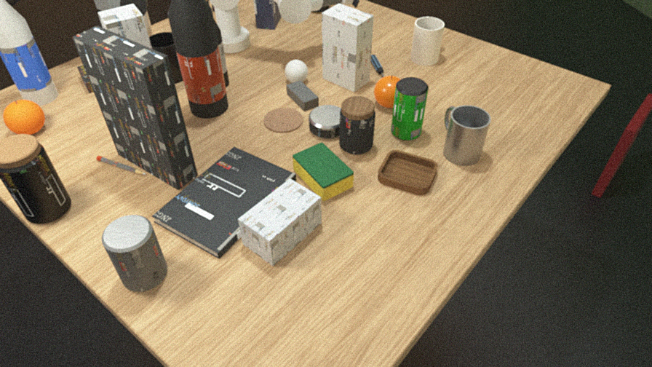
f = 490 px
**Question:** In this picture, how far from the camera is the point at (318,271)? I need it in m. No need to be exact. Use a full sentence.
**Answer:** Measured from the camera, the point at (318,271) is 0.82 m away.

**Question:** Out of the screwdriver seen at (377,65) and the pencil seen at (118,164), which is closer in? Use a full sentence.
**Answer:** Depth-wise, of the screwdriver seen at (377,65) and the pencil seen at (118,164), the nearer is the pencil.

**Question:** How far do you reckon the point at (292,71) is from the point at (294,125)? I need it in m. No need to be exact. Use a full sentence.
**Answer:** The direct distance between the point at (292,71) and the point at (294,125) works out to 0.16 m.

